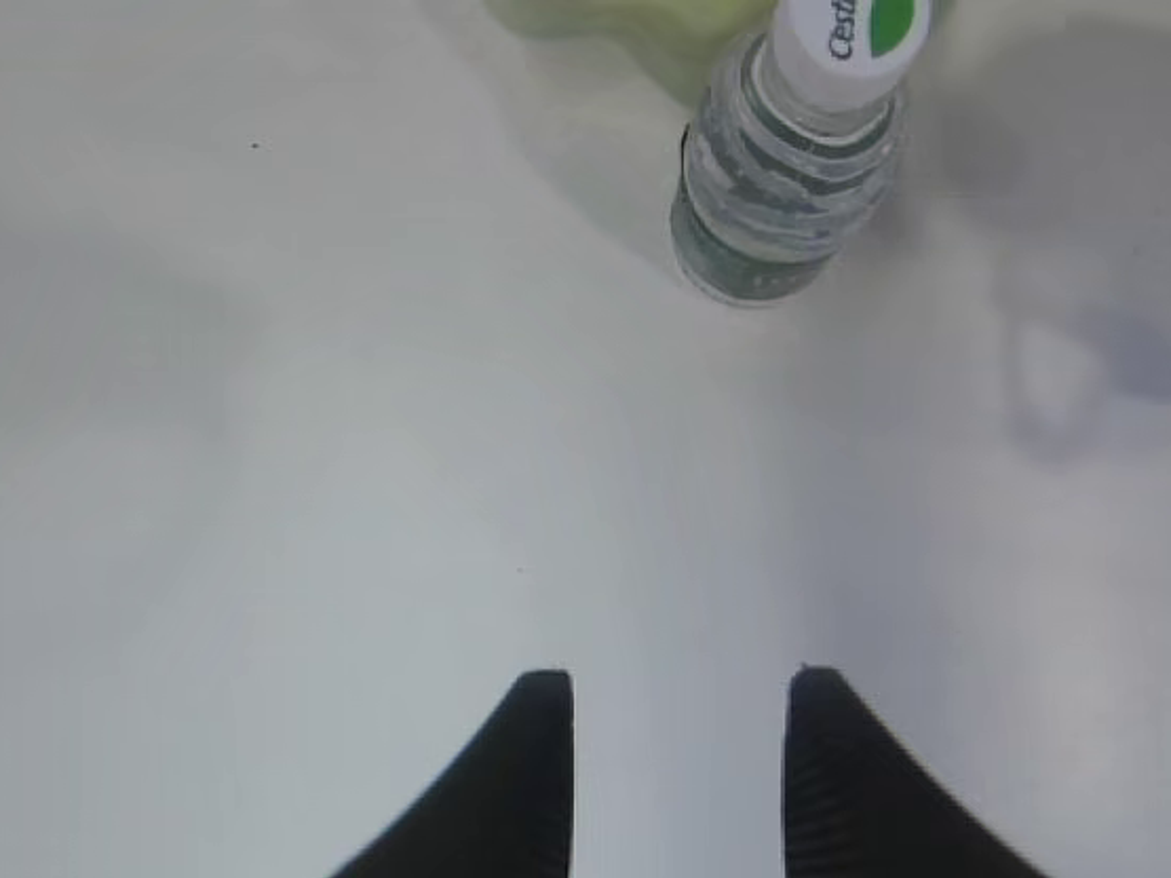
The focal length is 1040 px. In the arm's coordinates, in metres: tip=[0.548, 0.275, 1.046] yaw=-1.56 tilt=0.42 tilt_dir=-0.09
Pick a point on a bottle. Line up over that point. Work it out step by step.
Bottle: pixel (790, 159)
Spot straight below the gripper: (635, 604)
Gap right in the picture ~ 0.034 m
Gap up in the picture ~ 0.123 m
Picture right, in the arm's axes = (cos(yaw), sin(yaw)) = (cos(-1.56), sin(-1.56)) = (0.011, -1.000)
Picture up, in the arm's axes = (-sin(yaw), cos(yaw)) = (1.000, 0.011)
Move = gap right * picture right + gap up * picture up = 0.034 * (0.011, -1.000) + 0.123 * (1.000, 0.011) = (0.123, -0.033) m
New position = tip + move = (0.548, 0.275) + (0.123, -0.033) = (0.671, 0.242) m
Distance to move = sqrt(0.123**2 + (-0.033)**2) = 0.127 m
Already lined up (within 0.02 m)? 0.127 >= 0.02, so no
